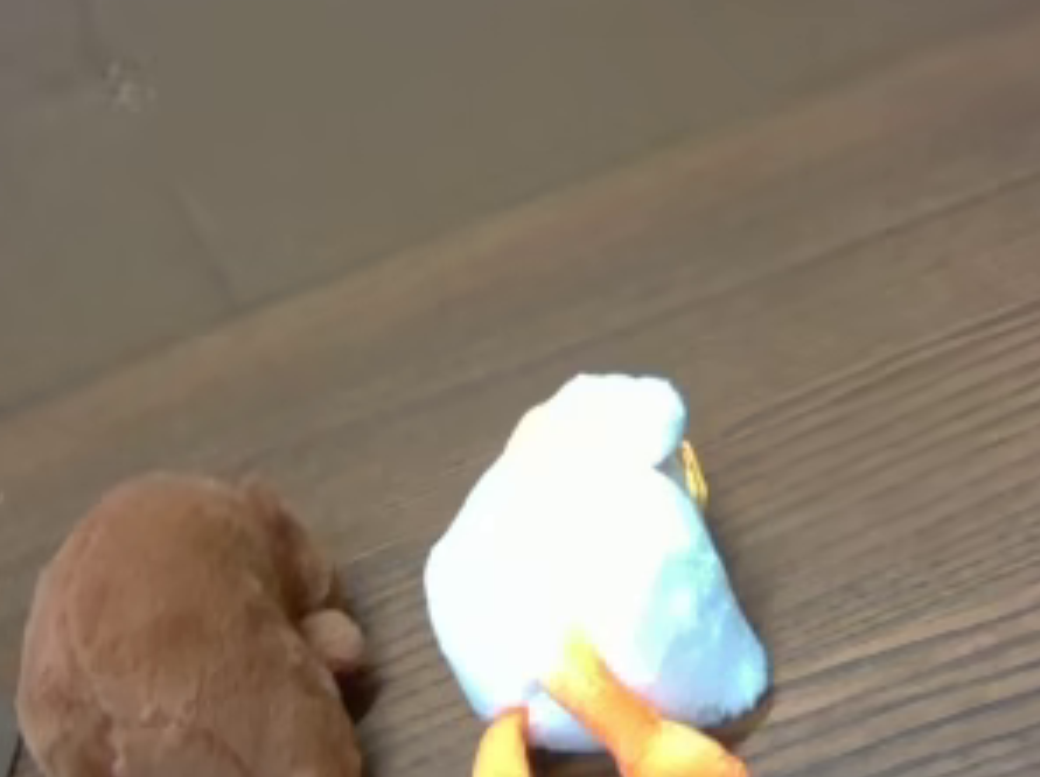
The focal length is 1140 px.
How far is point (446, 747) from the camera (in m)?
0.33
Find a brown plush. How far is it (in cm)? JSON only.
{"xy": [187, 645], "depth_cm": 28.8}
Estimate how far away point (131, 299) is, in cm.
60.3
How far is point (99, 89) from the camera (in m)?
0.54
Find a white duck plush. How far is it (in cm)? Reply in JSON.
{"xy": [600, 645], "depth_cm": 27.0}
